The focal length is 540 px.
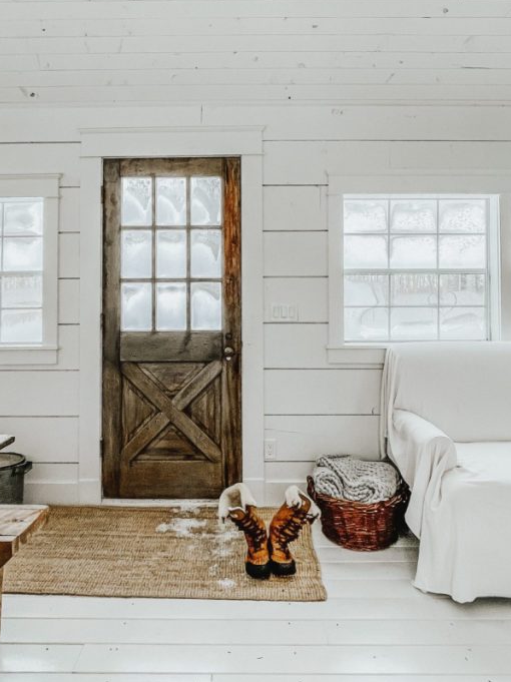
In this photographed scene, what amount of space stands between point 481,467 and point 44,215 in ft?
8.80

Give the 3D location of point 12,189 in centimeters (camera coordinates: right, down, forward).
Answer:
(-140, -86, 320)

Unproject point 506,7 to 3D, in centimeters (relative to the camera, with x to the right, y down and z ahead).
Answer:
(119, -157, 260)

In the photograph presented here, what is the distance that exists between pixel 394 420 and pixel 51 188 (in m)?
2.32

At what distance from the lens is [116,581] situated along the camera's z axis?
207 centimetres

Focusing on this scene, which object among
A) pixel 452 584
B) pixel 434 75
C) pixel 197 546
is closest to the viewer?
pixel 452 584

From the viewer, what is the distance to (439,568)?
192cm

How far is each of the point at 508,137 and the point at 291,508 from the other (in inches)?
96.9

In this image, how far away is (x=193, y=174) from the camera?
3.19 m

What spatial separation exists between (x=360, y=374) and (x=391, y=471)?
0.63m

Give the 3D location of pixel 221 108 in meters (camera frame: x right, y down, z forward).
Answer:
(-0.19, -1.31, 3.14)

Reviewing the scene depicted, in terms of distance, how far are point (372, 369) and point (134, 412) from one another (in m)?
1.40

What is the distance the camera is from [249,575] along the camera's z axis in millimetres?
2097

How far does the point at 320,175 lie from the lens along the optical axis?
3.12 meters

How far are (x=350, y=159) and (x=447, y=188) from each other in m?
0.58

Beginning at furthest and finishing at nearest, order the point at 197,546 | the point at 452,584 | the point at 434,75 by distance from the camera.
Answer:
the point at 434,75 → the point at 197,546 → the point at 452,584

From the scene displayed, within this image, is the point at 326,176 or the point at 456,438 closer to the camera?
the point at 456,438

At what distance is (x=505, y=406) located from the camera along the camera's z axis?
2.63 m

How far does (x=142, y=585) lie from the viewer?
6.69ft

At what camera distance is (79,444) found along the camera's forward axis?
3.11 m

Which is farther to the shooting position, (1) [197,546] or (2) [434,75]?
(2) [434,75]

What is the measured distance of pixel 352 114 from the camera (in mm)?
3113

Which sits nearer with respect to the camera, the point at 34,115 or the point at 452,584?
the point at 452,584
